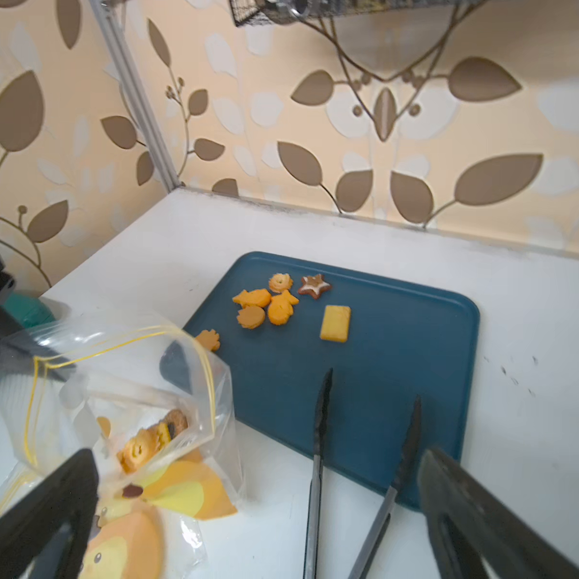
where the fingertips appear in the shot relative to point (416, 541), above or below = above
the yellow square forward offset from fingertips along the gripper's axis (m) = 0.32
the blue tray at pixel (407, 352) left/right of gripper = right
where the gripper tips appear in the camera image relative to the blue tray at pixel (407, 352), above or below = below
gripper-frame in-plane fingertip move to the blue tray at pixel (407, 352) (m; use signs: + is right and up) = [+0.19, -0.16]
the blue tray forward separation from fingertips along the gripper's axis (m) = 0.26
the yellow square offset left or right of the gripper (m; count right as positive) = +0.12
